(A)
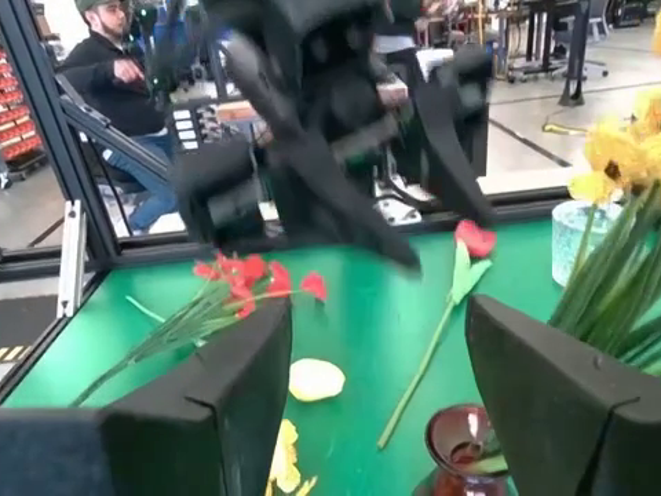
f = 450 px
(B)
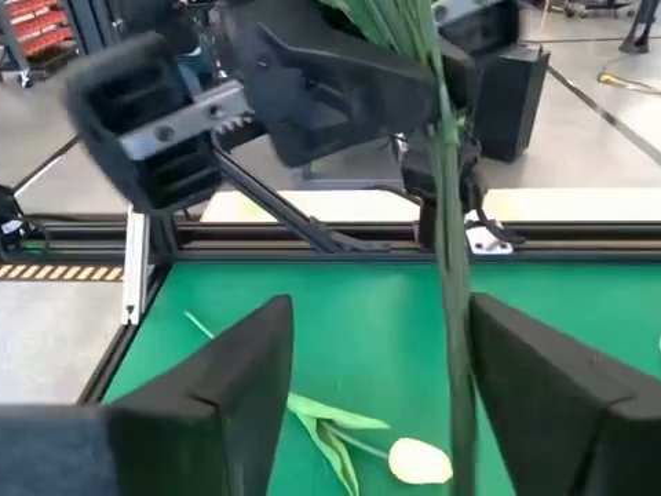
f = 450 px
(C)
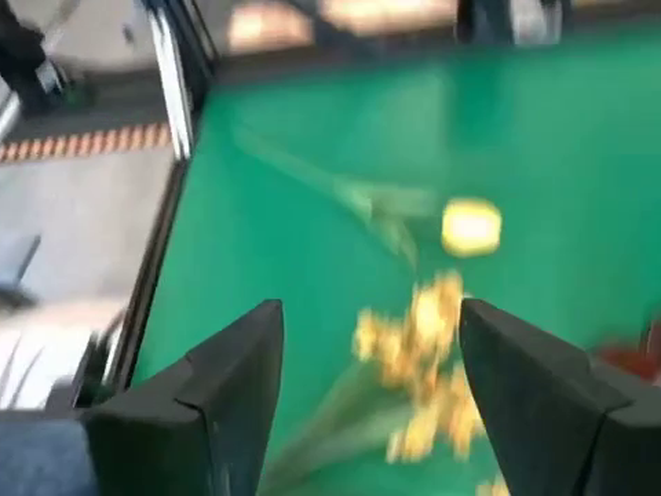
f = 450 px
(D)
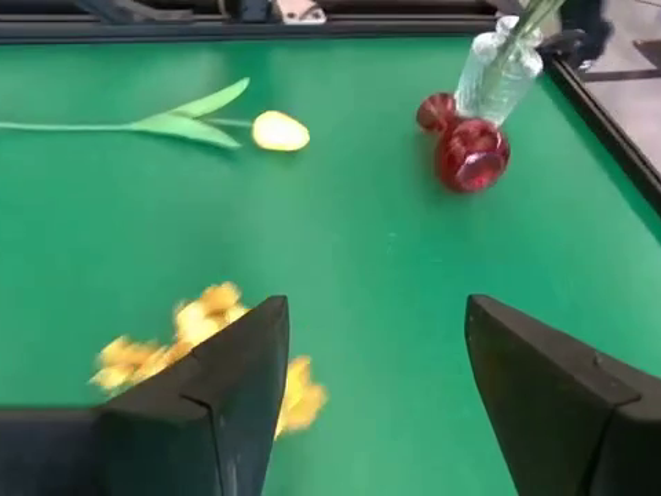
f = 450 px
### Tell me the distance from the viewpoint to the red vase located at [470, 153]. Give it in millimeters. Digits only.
402

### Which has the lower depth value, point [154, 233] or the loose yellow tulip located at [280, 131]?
point [154, 233]

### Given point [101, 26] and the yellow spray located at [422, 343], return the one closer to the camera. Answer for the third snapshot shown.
yellow spray located at [422, 343]

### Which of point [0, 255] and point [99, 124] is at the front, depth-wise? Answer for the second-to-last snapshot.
point [99, 124]

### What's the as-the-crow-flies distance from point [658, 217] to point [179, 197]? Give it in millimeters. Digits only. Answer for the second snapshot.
689

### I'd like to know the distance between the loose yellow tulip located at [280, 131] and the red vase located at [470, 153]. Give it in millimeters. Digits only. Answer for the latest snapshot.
176

